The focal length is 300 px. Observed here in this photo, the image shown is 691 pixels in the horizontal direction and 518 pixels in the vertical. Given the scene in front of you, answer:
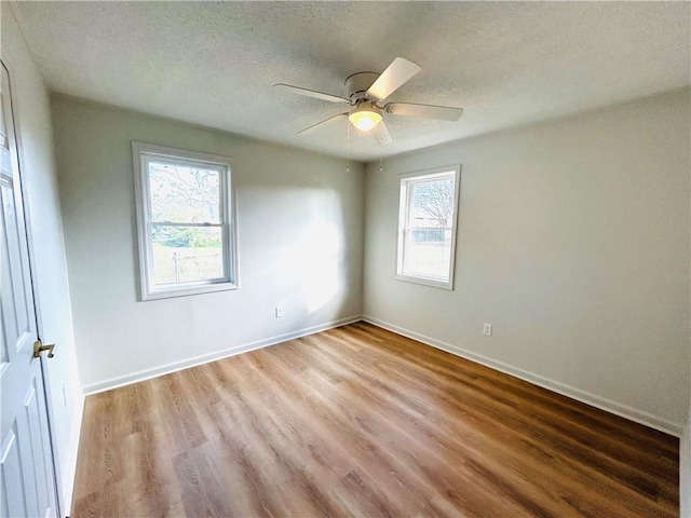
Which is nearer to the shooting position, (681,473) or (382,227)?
(681,473)

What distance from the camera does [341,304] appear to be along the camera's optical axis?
171 inches

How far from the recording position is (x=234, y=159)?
3.10 metres

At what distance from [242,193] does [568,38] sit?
285cm

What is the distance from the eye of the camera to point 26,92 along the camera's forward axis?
1535 mm

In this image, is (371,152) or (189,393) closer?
(189,393)

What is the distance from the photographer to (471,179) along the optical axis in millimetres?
3148

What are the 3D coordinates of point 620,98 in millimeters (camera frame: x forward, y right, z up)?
(2121, 1973, 1151)

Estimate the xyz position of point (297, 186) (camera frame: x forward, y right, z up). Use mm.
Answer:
(3645, -593, 899)

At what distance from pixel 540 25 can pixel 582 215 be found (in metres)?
1.64

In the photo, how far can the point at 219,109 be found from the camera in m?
2.44

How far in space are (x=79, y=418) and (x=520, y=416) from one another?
328cm

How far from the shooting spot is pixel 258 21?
1.40m

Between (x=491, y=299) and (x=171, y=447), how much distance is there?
300 cm

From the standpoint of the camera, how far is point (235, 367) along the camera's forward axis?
9.87 ft

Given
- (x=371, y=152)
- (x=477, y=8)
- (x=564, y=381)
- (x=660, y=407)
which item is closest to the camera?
(x=477, y=8)

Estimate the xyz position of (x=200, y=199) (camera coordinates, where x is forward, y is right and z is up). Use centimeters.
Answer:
(300, -147, 61)

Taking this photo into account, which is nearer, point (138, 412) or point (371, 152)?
point (138, 412)

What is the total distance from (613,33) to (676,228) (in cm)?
144

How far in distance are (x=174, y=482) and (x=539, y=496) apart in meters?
2.01

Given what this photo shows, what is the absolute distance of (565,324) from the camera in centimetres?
257

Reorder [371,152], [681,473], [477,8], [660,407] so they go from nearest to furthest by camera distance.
1. [477,8]
2. [681,473]
3. [660,407]
4. [371,152]

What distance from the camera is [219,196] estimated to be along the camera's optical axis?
313cm
